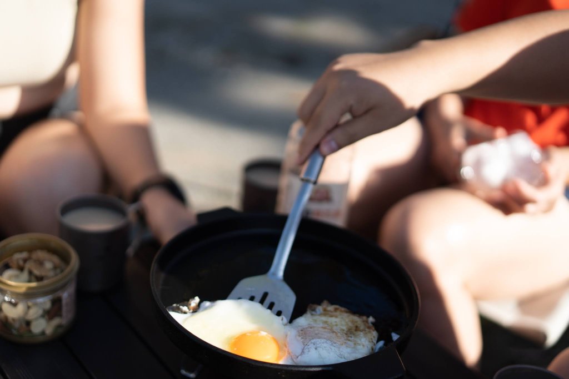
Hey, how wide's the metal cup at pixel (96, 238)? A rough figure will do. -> 7 centimetres
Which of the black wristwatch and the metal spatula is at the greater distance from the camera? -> the black wristwatch
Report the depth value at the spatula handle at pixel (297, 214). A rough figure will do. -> 90 centimetres
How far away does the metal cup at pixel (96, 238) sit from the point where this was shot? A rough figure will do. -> 95 centimetres
